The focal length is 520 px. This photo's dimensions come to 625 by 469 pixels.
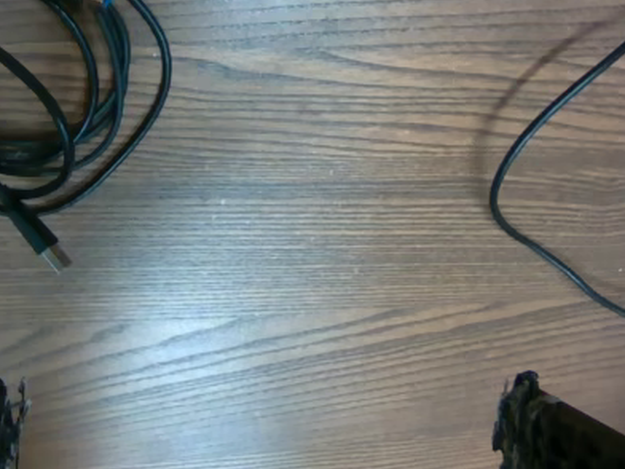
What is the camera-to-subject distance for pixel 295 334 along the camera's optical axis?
346 millimetres

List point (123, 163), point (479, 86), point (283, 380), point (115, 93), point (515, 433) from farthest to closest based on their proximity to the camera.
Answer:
point (283, 380), point (479, 86), point (123, 163), point (115, 93), point (515, 433)

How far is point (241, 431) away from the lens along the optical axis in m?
0.371

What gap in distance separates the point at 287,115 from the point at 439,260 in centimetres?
14.2

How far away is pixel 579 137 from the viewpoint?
0.333 m

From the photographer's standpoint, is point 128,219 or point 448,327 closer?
point 128,219

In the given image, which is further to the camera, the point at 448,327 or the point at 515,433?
the point at 448,327

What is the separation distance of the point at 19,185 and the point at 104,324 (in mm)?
98

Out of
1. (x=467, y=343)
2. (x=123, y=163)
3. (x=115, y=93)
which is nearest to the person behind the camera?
(x=115, y=93)

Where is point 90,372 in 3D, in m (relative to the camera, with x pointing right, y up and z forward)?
(-0.143, -0.088, 0.321)

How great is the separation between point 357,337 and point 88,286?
0.179 metres

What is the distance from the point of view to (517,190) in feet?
1.111

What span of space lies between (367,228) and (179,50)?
152 millimetres

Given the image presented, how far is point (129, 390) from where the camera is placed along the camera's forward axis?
1.093 ft

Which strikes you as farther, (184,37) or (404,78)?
(404,78)

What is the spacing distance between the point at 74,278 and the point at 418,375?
248 mm

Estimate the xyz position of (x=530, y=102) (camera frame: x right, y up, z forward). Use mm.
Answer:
(127, 77, 315)

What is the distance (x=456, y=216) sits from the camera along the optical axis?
0.336m

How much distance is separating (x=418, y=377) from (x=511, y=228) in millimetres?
125

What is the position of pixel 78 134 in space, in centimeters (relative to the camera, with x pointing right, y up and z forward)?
(-11.7, 5.0, 24.9)

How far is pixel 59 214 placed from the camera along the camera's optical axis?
0.899 ft

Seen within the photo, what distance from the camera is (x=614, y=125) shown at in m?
0.335

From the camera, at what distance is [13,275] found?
0.282 meters
